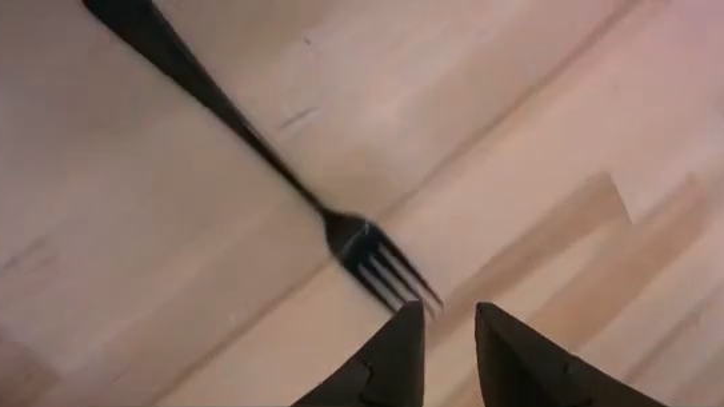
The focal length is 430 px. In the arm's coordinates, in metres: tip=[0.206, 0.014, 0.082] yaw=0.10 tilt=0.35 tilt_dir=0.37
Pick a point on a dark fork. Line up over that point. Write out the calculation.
Dark fork: pixel (350, 238)
Going straight down, the gripper lands at: (368, 238)
Error right in the picture ≈ -0.008 m
Error up in the picture ≈ 0.001 m
Picture right, in the arm's axes = (cos(yaw), sin(yaw)) = (cos(0.10), sin(0.10)) = (0.995, 0.100)
Picture up, in the arm's axes = (-sin(yaw), cos(yaw)) = (-0.100, 0.995)
Move = error right * picture right + error up * picture up = -0.008 * (0.995, 0.100) + 0.001 * (-0.100, 0.995) = (-0.008, 0.000) m
Target = tip + move = (0.206, 0.014) + (-0.008, 0.000) = (0.198, 0.014) m
Distance to move = sqrt((-0.008)^2 + 0.000^2) = 0.008 m
Already lined up (within 0.02 m)? 0.008 < 0.02, so yes
